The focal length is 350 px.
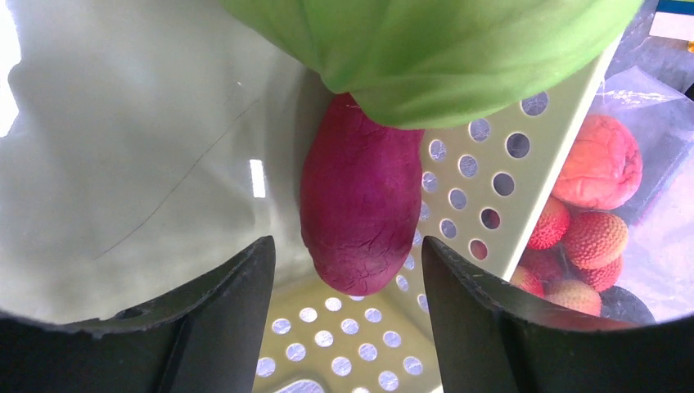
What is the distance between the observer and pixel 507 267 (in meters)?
0.133

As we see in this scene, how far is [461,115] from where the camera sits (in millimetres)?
71

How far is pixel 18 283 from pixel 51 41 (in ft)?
0.258

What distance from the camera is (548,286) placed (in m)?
0.237

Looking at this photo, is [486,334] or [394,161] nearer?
[486,334]

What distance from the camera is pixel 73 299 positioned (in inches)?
4.99

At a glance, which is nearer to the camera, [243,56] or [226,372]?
[226,372]

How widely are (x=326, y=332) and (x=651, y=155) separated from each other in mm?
220

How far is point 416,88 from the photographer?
0.207 feet

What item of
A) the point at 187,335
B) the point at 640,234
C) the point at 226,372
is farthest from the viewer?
the point at 640,234

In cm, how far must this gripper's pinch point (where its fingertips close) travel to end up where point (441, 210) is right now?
4.2

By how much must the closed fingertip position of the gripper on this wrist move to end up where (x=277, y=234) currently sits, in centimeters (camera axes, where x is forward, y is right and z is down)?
(1.7, -3.3, -0.1)

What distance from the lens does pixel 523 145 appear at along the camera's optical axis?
11.6cm

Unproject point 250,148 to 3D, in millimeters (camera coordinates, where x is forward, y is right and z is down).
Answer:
(136, -40, -19)

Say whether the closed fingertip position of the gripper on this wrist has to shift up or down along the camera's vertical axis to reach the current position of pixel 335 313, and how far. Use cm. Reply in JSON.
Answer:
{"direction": "down", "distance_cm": 4.0}

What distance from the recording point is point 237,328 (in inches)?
3.82

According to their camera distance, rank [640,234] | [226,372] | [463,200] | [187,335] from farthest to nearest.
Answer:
[640,234] > [463,200] > [226,372] > [187,335]

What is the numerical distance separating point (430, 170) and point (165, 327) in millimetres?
115

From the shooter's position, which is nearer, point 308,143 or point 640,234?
point 308,143

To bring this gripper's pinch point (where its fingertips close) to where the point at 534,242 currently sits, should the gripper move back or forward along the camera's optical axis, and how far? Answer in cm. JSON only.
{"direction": "forward", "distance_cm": 8.5}

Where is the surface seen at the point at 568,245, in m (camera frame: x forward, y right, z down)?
(0.230, 0.141, 0.031)

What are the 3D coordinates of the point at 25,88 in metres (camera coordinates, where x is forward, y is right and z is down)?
(0.092, -0.086, -0.029)

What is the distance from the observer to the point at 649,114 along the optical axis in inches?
8.21

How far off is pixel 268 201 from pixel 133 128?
5.9cm

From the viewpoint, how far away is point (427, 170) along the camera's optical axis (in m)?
0.151

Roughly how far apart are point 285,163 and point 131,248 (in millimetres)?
66
